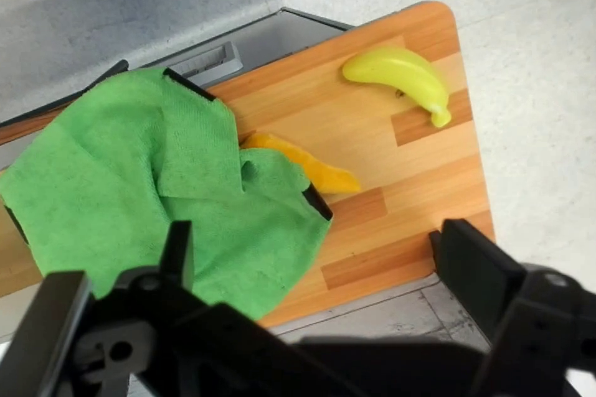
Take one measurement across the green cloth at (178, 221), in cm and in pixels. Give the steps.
Actual span ≈ 27.5 cm
Opposite edges: (48, 124), (282, 300)
Span in pixels = √((282 - 48)² + (300 - 124)²) = 293 px
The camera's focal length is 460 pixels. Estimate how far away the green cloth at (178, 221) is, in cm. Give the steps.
Depth = focal length · actual span / span in pixels = 460 · 27.5 / 293 = 43.2 cm
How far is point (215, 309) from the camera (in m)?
0.096
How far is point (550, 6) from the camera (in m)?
0.892
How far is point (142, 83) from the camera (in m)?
0.373
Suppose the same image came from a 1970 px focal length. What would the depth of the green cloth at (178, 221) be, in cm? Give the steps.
Depth = focal length · actual span / span in pixels = 1970 · 27.5 / 293 = 184.9 cm
